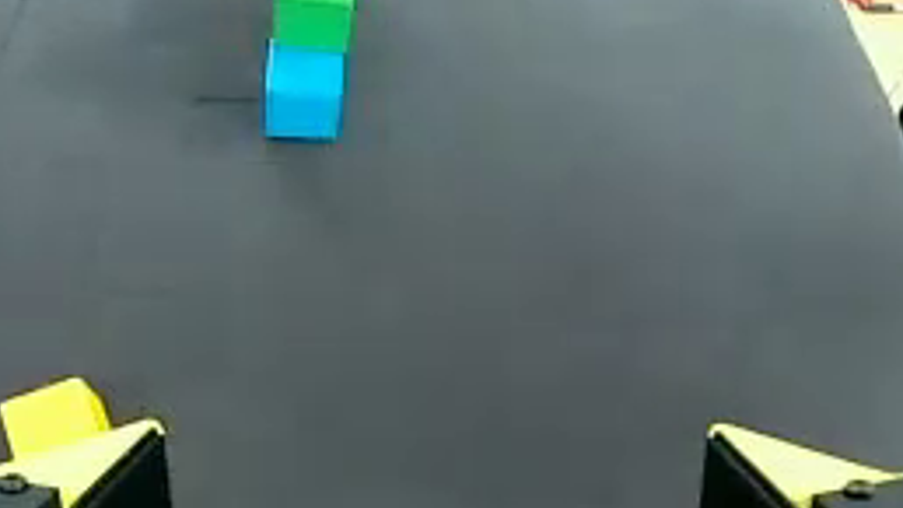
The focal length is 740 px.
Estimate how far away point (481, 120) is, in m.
0.33
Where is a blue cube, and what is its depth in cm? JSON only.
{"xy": [302, 78], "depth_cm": 29.0}
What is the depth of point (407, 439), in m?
0.25
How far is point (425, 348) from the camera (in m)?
0.27
